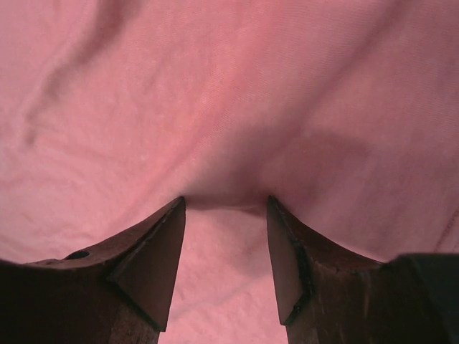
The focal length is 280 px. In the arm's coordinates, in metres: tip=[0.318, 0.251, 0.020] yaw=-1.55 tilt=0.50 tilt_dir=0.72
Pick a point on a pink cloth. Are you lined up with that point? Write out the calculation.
Pink cloth: at (319, 104)
Spot straight below the gripper: (230, 197)
Gap right in the picture ≈ 0.040 m
Gap up in the picture ≈ 0.055 m
Picture right, in the arm's axes = (cos(yaw), sin(yaw)) = (cos(-1.55), sin(-1.55)) = (0.021, -1.000)
Picture up, in the arm's axes = (-sin(yaw), cos(yaw)) = (1.000, 0.021)
Move = gap right · picture right + gap up · picture up = 0.040 · (0.021, -1.000) + 0.055 · (1.000, 0.021) = (0.056, -0.039) m
Goal = tip + move = (0.318, 0.251) + (0.056, -0.039) = (0.374, 0.212) m
Distance to move = √(0.056² + (-0.039)²) = 0.068 m
Lined up (within 0.02 m)? 0.068 ≥ 0.02, so no
